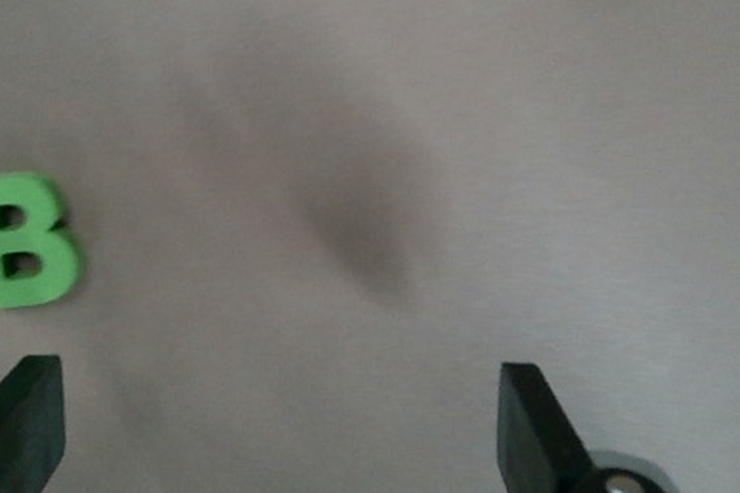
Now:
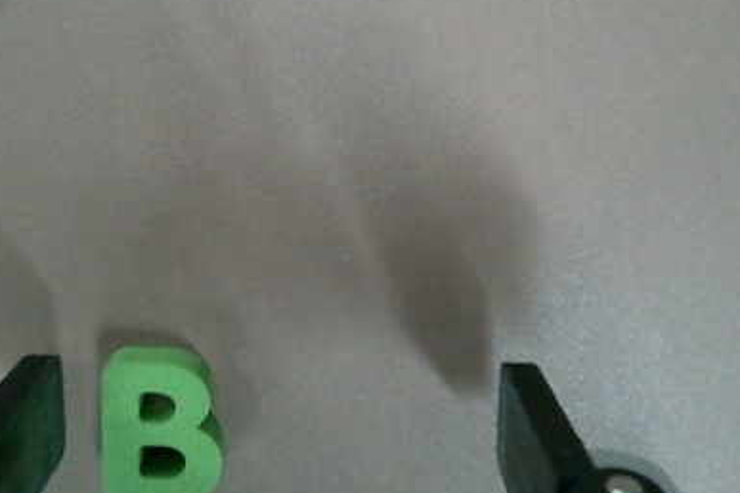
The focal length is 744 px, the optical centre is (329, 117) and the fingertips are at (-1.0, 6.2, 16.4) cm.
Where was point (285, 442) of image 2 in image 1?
[145, 255]
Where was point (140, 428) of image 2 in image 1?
out of view
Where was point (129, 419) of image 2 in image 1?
out of view
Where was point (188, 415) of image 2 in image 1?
[38, 222]
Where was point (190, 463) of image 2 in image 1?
[47, 264]
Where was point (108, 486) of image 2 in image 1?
out of view
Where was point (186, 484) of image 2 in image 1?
[46, 282]
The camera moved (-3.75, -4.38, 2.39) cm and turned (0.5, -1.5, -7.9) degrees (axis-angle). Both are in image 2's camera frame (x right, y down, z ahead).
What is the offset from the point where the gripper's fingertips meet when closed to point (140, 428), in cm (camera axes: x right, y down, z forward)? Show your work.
In image 1: out of view, so can't triangulate
Depth by eye: about 14.9 cm
Right of the camera = (x - centre x) * depth / focal length = (140 - 329) * 14.9 / 744 = -3.8 cm
Down from the camera = (y - centre y) * depth / focal length = (428 - 117) * 14.9 / 744 = 6.2 cm
Offset = (right, down, depth) - fingertips = (-3.8, 6.2, 14.9) - (-1.0, 6.2, 16.4) = (-2.8, 0.0, -1.5) cm
Is that point where the fingertips would close? maybe
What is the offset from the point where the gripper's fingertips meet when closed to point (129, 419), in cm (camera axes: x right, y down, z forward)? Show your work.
In image 1: out of view, so can't triangulate
Depth by eye: about 14.9 cm
Right of the camera = (x - centre x) * depth / focal length = (129 - 329) * 14.9 / 744 = -4.0 cm
Down from the camera = (y - centre y) * depth / focal length = (419 - 117) * 14.9 / 744 = 6.0 cm
Offset = (right, down, depth) - fingertips = (-4.0, 6.0, 14.9) - (-1.0, 6.2, 16.4) = (-3.0, -0.2, -1.5) cm
Is that point where the fingertips would close? maybe
